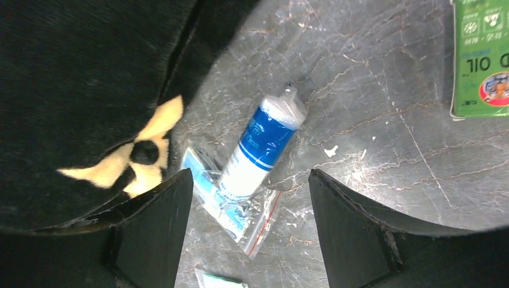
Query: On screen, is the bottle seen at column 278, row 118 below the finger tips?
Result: No.
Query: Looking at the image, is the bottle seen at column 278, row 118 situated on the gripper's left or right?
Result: Right, that's it.
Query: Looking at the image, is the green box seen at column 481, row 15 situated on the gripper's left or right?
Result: Right, that's it.
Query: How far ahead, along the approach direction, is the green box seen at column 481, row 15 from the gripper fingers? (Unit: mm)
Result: 35 millimeters ahead.
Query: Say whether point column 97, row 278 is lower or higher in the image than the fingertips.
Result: Point column 97, row 278 is lower in the image.
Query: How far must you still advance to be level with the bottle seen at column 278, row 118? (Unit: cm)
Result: 3.6 centimeters or so.
